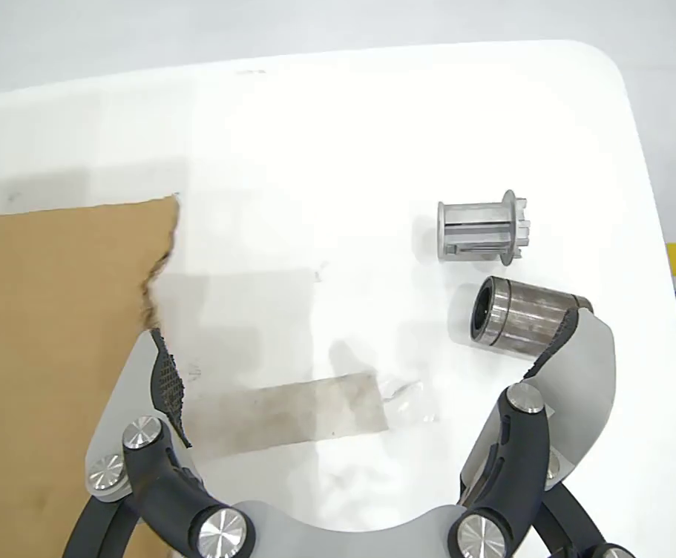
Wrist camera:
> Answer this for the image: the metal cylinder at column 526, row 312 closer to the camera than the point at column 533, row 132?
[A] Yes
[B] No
[A] Yes
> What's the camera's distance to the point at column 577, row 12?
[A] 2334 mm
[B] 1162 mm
[B] 1162 mm
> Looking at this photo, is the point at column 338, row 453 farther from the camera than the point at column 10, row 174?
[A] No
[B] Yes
[A] No
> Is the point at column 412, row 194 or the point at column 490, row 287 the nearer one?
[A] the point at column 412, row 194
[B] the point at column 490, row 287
[B] the point at column 490, row 287
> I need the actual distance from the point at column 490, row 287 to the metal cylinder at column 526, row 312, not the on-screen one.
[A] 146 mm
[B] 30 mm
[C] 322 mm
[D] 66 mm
[B] 30 mm
